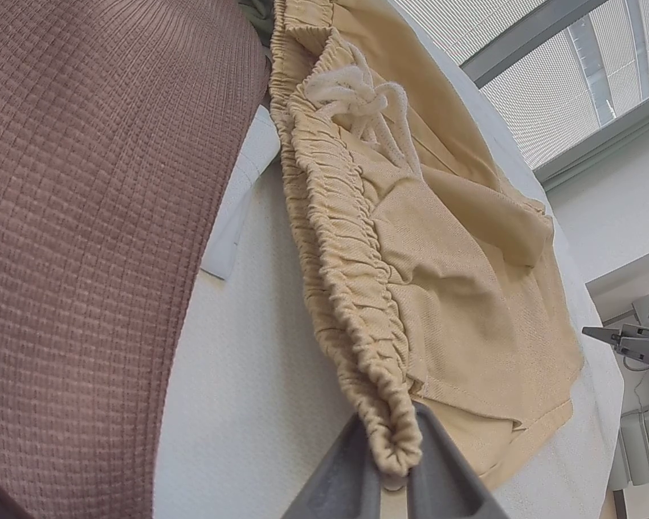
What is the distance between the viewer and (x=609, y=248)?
4.503ft

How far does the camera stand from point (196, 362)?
0.077 meters

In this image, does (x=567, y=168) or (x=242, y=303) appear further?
(x=567, y=168)

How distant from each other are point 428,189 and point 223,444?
13.3 cm

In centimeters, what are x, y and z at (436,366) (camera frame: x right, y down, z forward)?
(3.9, 3.9, 9.7)

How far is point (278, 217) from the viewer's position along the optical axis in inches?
4.78

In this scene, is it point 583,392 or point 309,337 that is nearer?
point 309,337

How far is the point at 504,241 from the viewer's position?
21.8 centimetres

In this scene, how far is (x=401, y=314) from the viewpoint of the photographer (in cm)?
9.2

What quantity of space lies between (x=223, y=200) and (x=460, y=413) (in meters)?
0.117

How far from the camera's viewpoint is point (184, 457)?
0.064 metres

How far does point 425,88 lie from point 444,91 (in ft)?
0.048

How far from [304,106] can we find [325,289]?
0.266ft

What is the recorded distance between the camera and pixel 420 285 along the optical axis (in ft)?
0.351

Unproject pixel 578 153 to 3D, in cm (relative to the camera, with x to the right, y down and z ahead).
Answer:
(166.7, -72.5, 143.3)

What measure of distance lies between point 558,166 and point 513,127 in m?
0.515

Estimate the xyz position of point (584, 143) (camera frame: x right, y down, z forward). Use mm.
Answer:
(1685, -782, 1380)

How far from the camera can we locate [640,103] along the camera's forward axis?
1.058m

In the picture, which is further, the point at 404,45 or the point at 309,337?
the point at 404,45

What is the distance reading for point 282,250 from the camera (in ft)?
0.378

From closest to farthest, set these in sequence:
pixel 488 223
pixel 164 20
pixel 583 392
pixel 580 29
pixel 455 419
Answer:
pixel 164 20
pixel 455 419
pixel 488 223
pixel 583 392
pixel 580 29

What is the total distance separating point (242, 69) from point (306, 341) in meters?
0.113

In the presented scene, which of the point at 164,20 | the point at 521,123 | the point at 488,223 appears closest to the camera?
the point at 164,20
